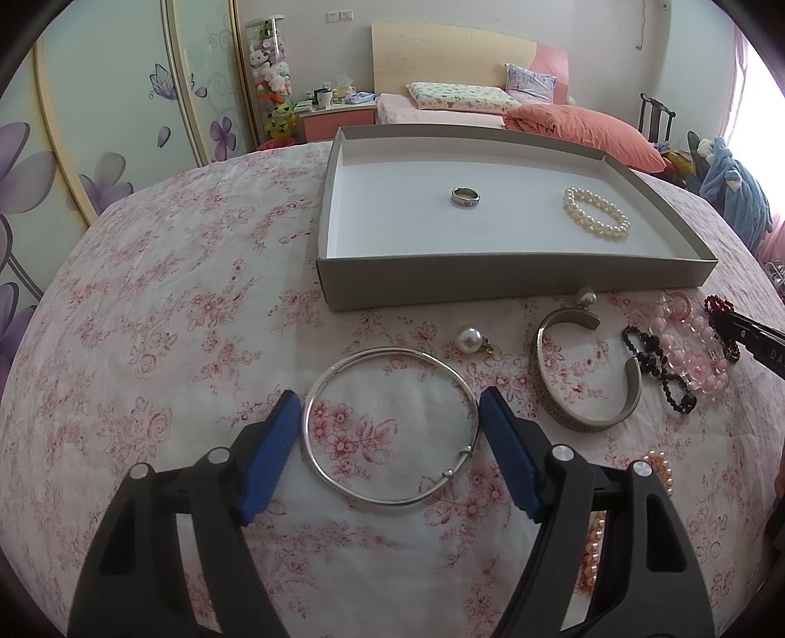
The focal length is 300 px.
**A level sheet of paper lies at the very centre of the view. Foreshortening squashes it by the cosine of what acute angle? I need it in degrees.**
about 38°

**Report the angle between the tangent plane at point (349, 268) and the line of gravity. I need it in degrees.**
about 2°

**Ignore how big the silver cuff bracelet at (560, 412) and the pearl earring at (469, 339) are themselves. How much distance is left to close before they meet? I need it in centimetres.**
about 2 centimeters

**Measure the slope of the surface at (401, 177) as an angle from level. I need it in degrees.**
about 2°

